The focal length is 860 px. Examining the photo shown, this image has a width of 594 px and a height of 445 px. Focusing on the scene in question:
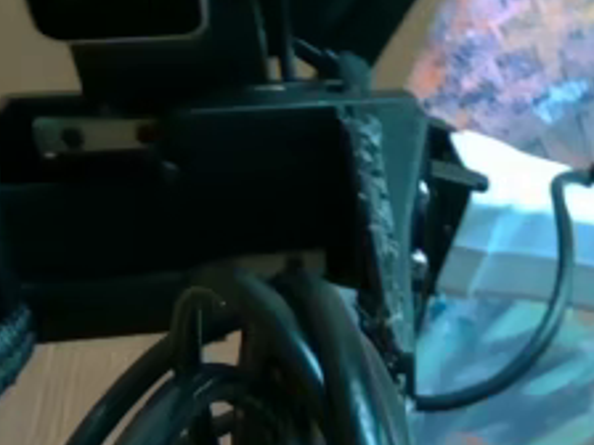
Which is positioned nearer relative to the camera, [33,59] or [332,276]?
[332,276]

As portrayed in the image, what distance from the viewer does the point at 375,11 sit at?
1.001 feet

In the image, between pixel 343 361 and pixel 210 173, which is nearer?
pixel 343 361

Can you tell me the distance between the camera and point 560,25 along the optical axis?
921 mm

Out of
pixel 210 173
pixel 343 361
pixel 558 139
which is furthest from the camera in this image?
pixel 558 139

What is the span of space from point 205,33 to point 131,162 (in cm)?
4.2

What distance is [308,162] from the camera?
240 millimetres

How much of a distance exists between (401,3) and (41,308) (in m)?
0.159

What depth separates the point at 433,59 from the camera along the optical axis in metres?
0.928

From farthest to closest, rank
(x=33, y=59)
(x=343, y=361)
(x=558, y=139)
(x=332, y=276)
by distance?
1. (x=558, y=139)
2. (x=33, y=59)
3. (x=332, y=276)
4. (x=343, y=361)

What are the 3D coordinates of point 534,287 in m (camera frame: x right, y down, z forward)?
(0.102, 0.028, 0.361)

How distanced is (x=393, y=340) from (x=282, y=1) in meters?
0.102

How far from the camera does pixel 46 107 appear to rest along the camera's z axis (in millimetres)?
244

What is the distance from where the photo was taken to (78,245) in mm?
245

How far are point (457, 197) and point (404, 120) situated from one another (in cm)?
11.1

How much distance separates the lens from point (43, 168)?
0.245 m

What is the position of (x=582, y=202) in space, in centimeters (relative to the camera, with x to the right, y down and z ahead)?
(12.0, -0.8, 35.0)

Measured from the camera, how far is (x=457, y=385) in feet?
3.830

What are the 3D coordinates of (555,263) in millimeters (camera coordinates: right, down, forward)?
(110, 17, 356)

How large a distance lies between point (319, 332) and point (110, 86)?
0.154 meters

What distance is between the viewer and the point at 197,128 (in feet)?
0.762

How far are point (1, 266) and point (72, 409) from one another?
1.962 ft
